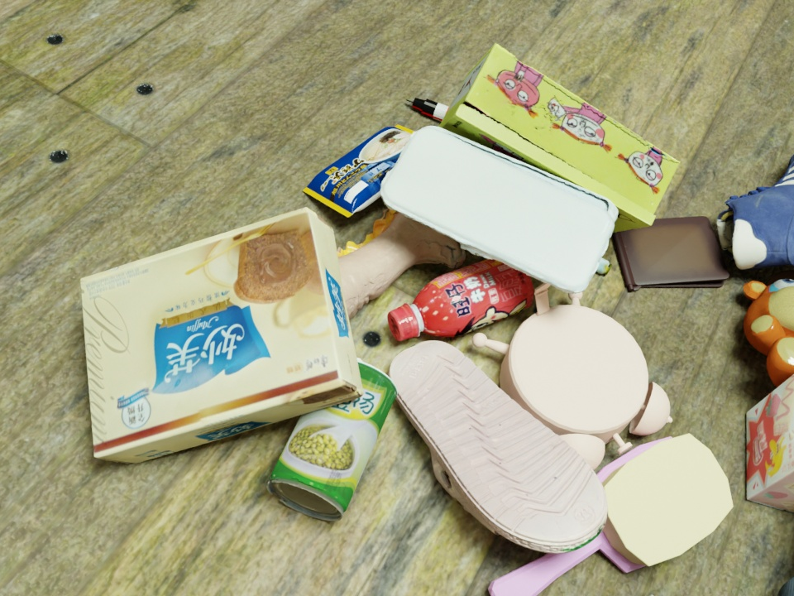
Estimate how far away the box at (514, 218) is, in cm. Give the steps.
Opposite edges: (395, 163), (605, 253)
Real span ~ 21.7 cm
Span in pixels = sqrt((605 - 395)**2 + (253 - 163)**2) = 228 px
Focal length ~ 760 px
Distance from the camera = focal length * real span / span in pixels = 760 * 21.7 / 228 = 72.3 cm
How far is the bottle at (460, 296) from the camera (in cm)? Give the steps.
Opposite edges: (389, 329), (531, 278)
Real span ~ 14.3 cm
Span in pixels = sqrt((531 - 389)**2 + (329 - 278)**2) = 151 px
Distance from the camera = focal length * real span / span in pixels = 760 * 14.3 / 151 = 72.0 cm
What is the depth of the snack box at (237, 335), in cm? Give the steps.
Opposite edges: (86, 372), (343, 295)
Real span ~ 21.6 cm
Span in pixels = sqrt((343 - 86)**2 + (372 - 295)**2) = 268 px
Distance from the camera = focal length * real span / span in pixels = 760 * 21.6 / 268 = 61.3 cm
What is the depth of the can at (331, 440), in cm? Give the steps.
Opposite edges: (371, 365), (298, 511)
Real span ~ 13.5 cm
Span in pixels = sqrt((371 - 298)**2 + (511 - 365)**2) = 163 px
Distance from the camera = focal length * real span / span in pixels = 760 * 13.5 / 163 = 62.9 cm
